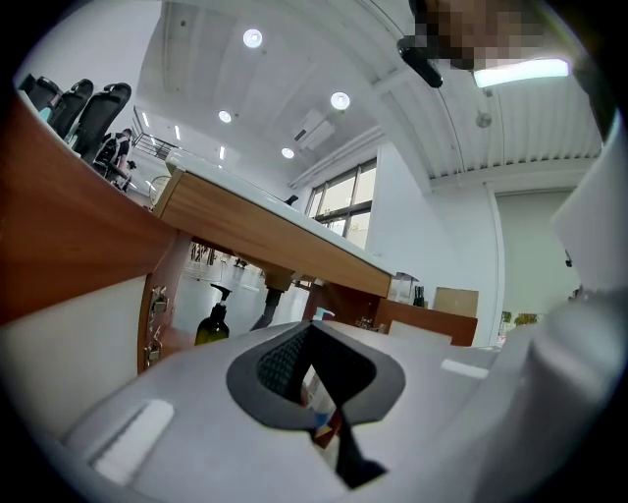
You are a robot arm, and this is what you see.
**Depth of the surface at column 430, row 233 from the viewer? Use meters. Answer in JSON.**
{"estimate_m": 2.05}

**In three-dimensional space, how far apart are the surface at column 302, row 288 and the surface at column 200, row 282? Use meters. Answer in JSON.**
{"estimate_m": 3.54}

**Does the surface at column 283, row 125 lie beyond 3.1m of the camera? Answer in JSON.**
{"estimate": true}

